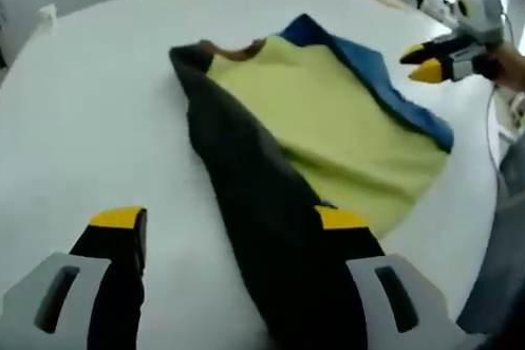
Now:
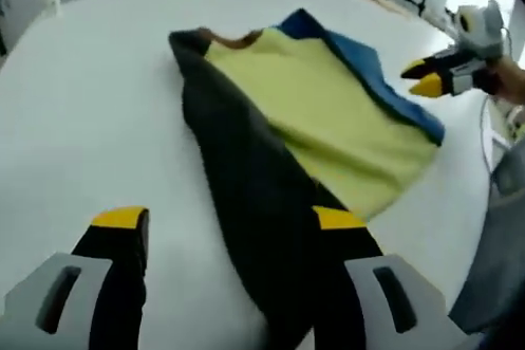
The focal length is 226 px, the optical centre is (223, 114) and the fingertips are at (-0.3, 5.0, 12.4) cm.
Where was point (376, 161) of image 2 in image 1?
[385, 176]
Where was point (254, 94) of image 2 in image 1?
[260, 112]
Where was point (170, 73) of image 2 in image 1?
[173, 92]
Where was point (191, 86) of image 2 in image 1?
[196, 107]
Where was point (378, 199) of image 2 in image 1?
[387, 215]
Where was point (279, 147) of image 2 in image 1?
[288, 170]
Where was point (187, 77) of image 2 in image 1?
[191, 98]
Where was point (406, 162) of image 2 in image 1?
[415, 174]
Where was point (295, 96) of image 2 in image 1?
[303, 111]
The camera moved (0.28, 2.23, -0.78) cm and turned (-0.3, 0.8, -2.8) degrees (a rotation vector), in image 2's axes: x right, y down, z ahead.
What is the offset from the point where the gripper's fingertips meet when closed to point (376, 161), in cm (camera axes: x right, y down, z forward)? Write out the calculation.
In image 1: (385, 176)
Lens distortion: too large to triangulate
Depth by eye ~ 19.8 cm
Right of the camera ~ 16.5 cm
Down from the camera ~ 5.0 cm
From the fingertips = (right, down, depth) - fingertips = (16.5, 5.0, 19.8) - (-0.3, 5.0, 12.4) = (16.8, 0.0, 7.4) cm
If I closed now, would that point be between the fingertips? no
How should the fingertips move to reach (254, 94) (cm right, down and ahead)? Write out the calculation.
In image 1: (260, 112)
Lens distortion: small
Corrected for the turn = (260, 112) rotated by (0.3, -0.8, 2.8) degrees = (257, 113)
Disparity in y = 113 - 94 = 19 px
Pixels from centre = 113 - 114 = -1 px
Depth = (focal length * move down - pixels from centre * move ahead) / disparity = (226 * 2.23 - (-1) * (-0.78)) / 19 = (503.98 - 0.78) / 19 = 503.2 / 19 = 26.5 cm
Right of the camera = (x - centre x) * depth / focal length = (254 - 223) * 26.5 / 226 = 3.6 cm
Down from the camera = (y - centre y) * depth / focal length = (94 - 114) * 26.5 / 226 = -2.3 cm
From the fingertips = (right, down, depth) - fingertips = (3.6, -2.3, 26.5) - (-0.3, 5.0, 12.4) = (3.9, -7.3, 14.1) cm
If I closed now, would that point be between the fingertips? no
